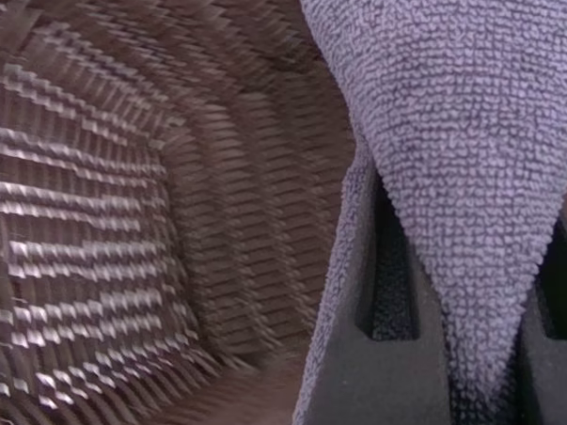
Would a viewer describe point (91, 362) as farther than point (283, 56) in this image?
No

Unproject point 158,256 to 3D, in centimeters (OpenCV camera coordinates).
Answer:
(-5.3, 1.9, 28.6)

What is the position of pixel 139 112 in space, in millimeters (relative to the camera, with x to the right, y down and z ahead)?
(-66, -48, 304)

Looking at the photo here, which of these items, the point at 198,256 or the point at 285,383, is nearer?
the point at 285,383

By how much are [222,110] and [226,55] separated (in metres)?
0.031

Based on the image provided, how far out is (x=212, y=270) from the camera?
28.6 cm

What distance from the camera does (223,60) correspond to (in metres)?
0.288

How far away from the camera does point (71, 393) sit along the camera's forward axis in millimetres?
224

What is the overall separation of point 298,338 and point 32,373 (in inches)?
3.84

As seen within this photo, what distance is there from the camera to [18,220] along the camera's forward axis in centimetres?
24.2

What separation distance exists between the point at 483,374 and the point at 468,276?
0.044 ft

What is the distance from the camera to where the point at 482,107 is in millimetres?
79

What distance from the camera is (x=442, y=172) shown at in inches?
3.19

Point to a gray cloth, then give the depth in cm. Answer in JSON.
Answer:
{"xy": [462, 23], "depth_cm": 7.9}

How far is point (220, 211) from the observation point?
0.962 ft

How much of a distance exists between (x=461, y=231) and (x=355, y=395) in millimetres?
26

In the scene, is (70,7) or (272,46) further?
(272,46)

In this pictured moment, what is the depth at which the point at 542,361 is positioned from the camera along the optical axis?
7.2cm
